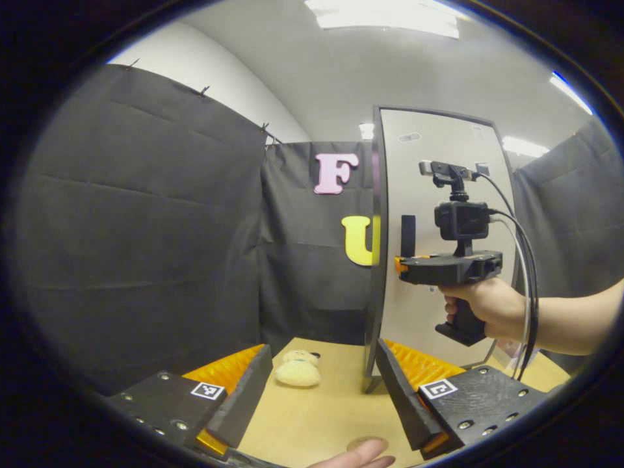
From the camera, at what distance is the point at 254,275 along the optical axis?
1217mm

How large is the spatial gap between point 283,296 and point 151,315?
78.3 cm

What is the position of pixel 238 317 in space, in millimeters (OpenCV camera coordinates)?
(-425, 544, 1058)

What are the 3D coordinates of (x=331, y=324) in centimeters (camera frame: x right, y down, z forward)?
(11.2, 61.2, 113.5)

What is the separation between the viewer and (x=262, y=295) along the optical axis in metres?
1.237

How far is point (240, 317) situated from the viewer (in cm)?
106.7

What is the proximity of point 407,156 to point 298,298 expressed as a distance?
3.411ft

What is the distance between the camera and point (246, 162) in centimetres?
124.4

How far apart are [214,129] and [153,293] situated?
1.021m

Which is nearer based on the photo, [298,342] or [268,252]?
[298,342]

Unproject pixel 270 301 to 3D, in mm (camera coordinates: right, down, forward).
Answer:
(-266, 479, 1226)

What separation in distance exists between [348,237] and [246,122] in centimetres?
114.0

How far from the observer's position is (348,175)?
1.315 metres

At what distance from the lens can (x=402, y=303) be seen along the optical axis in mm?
438

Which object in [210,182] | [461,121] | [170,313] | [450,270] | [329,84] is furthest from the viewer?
[329,84]

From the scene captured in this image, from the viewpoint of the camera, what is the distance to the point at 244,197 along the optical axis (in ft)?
4.032

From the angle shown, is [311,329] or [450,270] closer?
[450,270]

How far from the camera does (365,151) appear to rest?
1312 mm

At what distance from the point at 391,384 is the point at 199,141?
1212 millimetres

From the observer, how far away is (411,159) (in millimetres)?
455

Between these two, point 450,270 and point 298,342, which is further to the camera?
point 298,342

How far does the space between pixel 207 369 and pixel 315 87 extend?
291.0cm

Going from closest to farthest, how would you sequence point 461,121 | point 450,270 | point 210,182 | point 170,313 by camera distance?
point 450,270 → point 461,121 → point 170,313 → point 210,182
